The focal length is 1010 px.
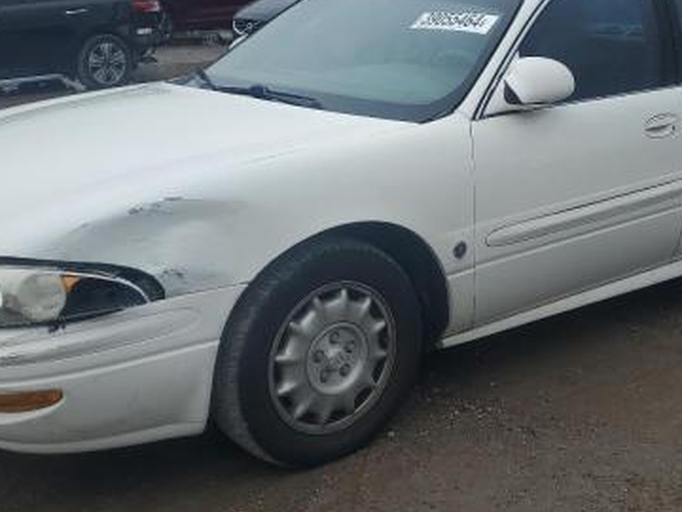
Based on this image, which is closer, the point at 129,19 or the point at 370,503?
the point at 370,503

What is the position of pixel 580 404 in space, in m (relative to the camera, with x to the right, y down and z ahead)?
(0.87, 0.54, 3.65)

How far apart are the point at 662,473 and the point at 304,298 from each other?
1252 millimetres

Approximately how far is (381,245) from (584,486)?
3.21ft

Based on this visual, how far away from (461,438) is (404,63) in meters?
1.38

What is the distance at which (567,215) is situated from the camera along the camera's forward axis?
143 inches

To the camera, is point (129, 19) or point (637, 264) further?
point (129, 19)

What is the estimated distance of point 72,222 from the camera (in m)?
2.72

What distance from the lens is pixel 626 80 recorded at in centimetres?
387

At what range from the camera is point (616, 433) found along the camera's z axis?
11.3ft

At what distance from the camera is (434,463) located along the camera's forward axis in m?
3.25

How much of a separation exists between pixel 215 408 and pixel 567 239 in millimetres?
1447

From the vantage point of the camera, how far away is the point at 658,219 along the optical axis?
3.95m

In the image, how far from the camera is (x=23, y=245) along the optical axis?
105 inches

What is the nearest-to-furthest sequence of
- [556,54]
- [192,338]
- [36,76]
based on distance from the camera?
[192,338]
[556,54]
[36,76]

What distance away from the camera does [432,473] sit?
3190 mm

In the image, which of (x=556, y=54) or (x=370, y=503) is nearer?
(x=370, y=503)

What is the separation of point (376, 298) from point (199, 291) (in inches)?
25.1

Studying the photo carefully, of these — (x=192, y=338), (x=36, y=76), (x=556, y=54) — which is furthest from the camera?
(x=36, y=76)

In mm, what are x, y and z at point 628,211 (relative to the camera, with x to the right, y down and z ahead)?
(1102, -170, 3823)

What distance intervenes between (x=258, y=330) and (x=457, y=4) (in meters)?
1.62

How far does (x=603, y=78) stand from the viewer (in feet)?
12.5

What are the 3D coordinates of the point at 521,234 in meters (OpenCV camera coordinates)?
(0.63, -0.08, 3.51)
